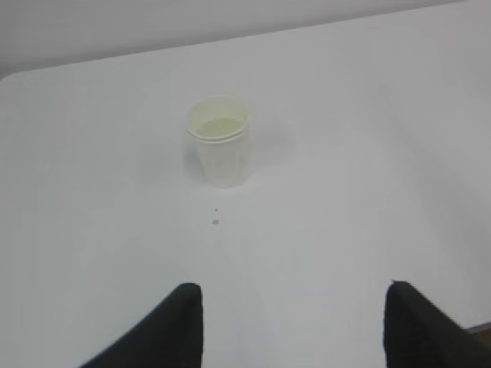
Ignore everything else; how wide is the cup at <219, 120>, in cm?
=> 5.8 cm
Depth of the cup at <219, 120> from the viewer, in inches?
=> 20.4 in
